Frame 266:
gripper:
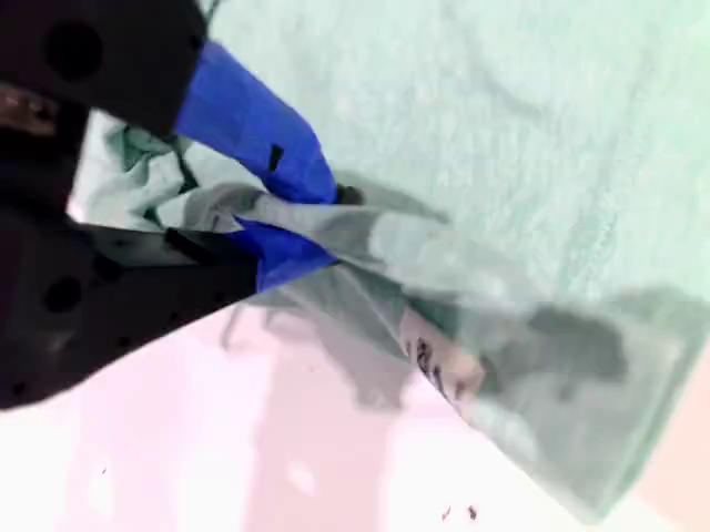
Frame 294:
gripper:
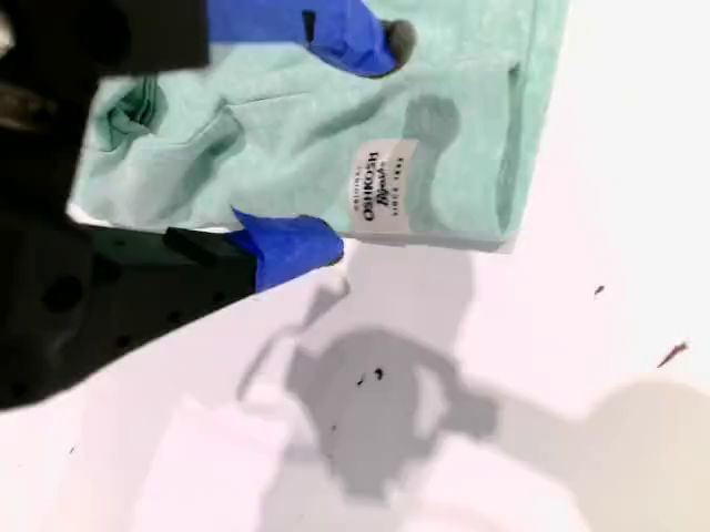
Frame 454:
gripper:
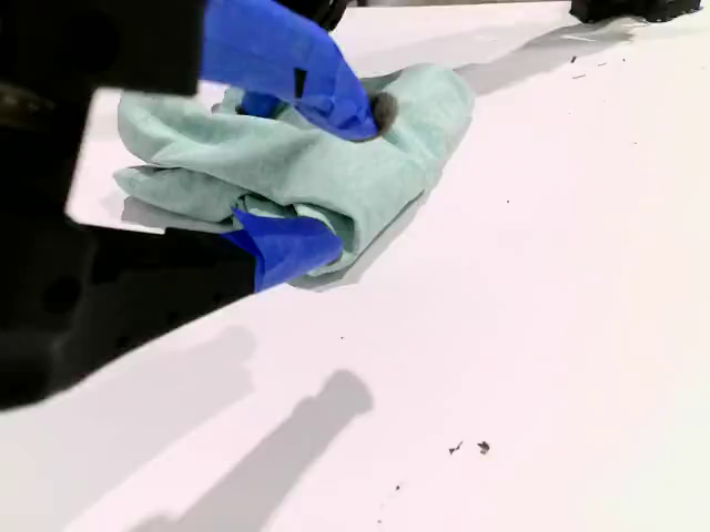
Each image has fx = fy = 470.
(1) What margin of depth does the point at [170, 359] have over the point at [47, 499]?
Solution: About 35 mm.
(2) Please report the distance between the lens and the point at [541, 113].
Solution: About 299 mm.
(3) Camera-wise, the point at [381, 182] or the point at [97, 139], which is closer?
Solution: The point at [381, 182].
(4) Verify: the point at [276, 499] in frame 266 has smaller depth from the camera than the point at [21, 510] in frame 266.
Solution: Yep.
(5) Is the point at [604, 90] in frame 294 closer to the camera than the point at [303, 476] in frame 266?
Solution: Yep.
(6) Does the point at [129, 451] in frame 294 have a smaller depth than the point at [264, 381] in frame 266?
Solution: Nope.
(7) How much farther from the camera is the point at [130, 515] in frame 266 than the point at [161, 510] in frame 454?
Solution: 99 mm.
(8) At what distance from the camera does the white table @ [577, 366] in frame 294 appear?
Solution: About 112 mm.
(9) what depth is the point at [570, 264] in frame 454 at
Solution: About 184 mm.
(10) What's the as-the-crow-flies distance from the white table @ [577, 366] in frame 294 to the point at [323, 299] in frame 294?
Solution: About 78 mm.
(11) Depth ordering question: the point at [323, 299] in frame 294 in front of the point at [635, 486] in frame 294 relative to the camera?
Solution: Nope.
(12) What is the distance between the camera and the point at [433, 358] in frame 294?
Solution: About 131 mm.
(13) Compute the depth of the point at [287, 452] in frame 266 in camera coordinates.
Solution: About 153 mm.
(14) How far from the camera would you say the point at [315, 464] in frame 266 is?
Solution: About 147 mm.
